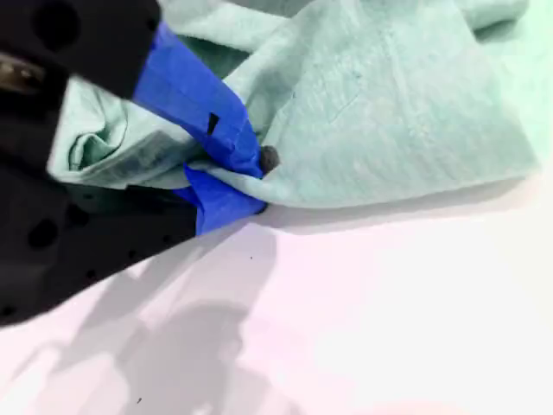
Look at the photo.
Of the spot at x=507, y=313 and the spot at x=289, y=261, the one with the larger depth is the spot at x=289, y=261.
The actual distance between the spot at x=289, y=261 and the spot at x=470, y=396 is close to 7 centimeters.
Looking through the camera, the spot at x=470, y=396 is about 10 centimeters away.
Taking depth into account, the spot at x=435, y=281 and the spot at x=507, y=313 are 2 centimeters apart.
